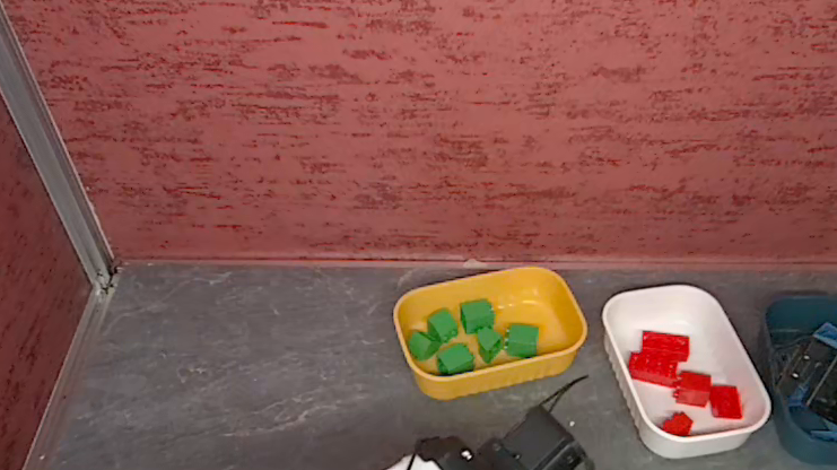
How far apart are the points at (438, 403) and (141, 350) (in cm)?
42.9
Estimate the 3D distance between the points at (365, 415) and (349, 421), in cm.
2.3
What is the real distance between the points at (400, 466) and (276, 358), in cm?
57.4
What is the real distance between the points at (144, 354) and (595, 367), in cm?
62.7
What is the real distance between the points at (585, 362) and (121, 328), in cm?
66.0
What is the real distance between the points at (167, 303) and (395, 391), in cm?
38.0
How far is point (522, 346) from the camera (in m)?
1.137
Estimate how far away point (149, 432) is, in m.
1.060
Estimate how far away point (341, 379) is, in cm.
111.0
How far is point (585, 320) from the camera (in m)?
1.087
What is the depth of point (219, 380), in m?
1.110
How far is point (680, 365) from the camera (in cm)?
110.4
